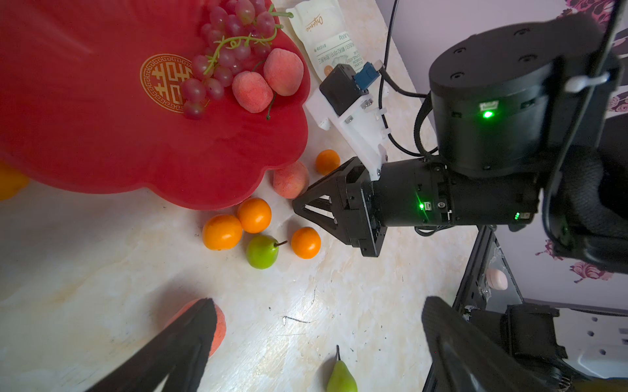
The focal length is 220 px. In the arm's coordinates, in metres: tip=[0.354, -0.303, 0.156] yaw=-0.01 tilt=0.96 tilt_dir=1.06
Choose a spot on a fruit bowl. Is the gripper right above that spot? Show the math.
Fruit bowl: pixel (101, 153)
Spot straight below the gripper: (228, 290)
Error right in the image ≈ -0.106 m
Error up in the image ≈ 0.091 m
Image right, in the arm's axes = (cos(yaw), sin(yaw)) = (cos(-0.01), sin(-0.01)) = (1.000, -0.010)
Image up, in the arm's axes = (-sin(yaw), cos(yaw)) = (0.010, 1.000)
Move = error right × image right + error up × image up = -0.106 × (1.000, -0.010) + 0.091 × (0.010, 1.000) = (-0.105, 0.092) m
Goal = tip + move = (0.354, -0.303) + (-0.105, 0.092) = (0.249, -0.211) m
Distance to move = √((-0.105)² + 0.092²) = 0.140 m
Lined up (within 0.02 m)? 0.140 ≥ 0.02, so no
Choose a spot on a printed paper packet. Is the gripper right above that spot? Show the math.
Printed paper packet: pixel (326, 37)
Spot straight below the gripper: (228, 290)
Error right in the image ≈ 0.100 m
Error up in the image ≈ 0.341 m
Image right, in the arm's axes = (cos(yaw), sin(yaw)) = (cos(-0.01), sin(-0.01)) = (1.000, -0.010)
Image up, in the arm's axes = (-sin(yaw), cos(yaw)) = (0.010, 1.000)
Move = error right × image right + error up × image up = 0.100 × (1.000, -0.010) + 0.341 × (0.010, 1.000) = (0.103, 0.340) m
Goal = tip + move = (0.354, -0.303) + (0.103, 0.340) = (0.457, 0.037) m
Distance to move = √(0.103² + 0.340²) = 0.355 m
Lined up (within 0.02 m)? 0.355 ≥ 0.02, so no
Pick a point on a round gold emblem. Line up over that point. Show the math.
Round gold emblem: pixel (167, 83)
Spot straight below the gripper: (228, 290)
Error right in the image ≈ -0.081 m
Error up in the image ≈ 0.176 m
Image right, in the arm's axes = (cos(yaw), sin(yaw)) = (cos(-0.01), sin(-0.01)) = (1.000, -0.010)
Image up, in the arm's axes = (-sin(yaw), cos(yaw)) = (0.010, 1.000)
Move = error right × image right + error up × image up = -0.081 × (1.000, -0.010) + 0.176 × (0.010, 1.000) = (-0.079, 0.177) m
Goal = tip + move = (0.354, -0.303) + (-0.079, 0.177) = (0.275, -0.126) m
Distance to move = √((-0.079)² + 0.177²) = 0.194 m
Already lined up (within 0.02 m)? 0.194 ≥ 0.02, so no
